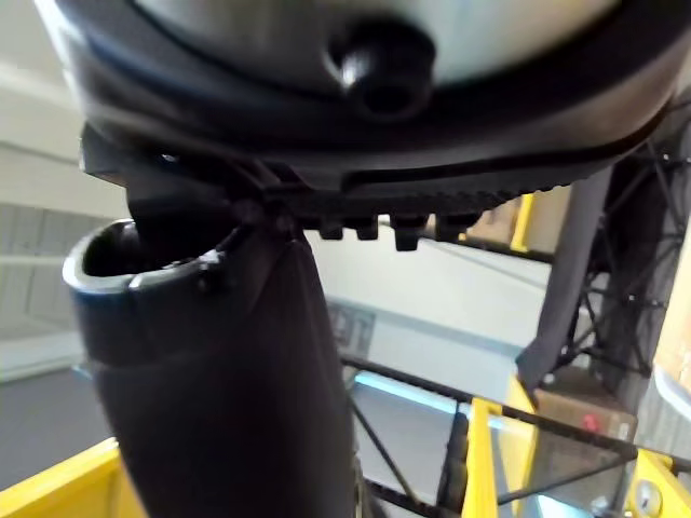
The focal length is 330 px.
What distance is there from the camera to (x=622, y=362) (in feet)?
4.284

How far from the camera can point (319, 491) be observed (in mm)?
74

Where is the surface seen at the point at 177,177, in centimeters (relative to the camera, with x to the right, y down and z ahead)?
(-3.2, -1.6, 6.1)

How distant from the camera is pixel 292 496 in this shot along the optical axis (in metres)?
0.070

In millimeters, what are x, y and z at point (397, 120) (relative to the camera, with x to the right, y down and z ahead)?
(7, -23, 51)

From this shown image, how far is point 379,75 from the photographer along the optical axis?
0.140ft

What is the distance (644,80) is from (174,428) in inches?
3.86

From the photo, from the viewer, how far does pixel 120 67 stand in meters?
0.047

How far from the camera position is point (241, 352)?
0.061 meters

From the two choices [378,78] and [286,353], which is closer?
[378,78]

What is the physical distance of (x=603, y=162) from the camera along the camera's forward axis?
0.194 feet

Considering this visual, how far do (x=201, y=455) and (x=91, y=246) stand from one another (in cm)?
4.8

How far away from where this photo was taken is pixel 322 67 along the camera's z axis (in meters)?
0.046

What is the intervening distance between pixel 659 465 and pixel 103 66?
4.004 ft

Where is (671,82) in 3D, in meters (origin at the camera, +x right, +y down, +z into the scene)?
(0.050, -0.028, 0.050)

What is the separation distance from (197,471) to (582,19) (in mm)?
98

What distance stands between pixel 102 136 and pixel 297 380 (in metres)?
0.061

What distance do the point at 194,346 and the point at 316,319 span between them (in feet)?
0.086

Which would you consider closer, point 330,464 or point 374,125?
point 374,125

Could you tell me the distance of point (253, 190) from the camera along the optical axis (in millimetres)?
65
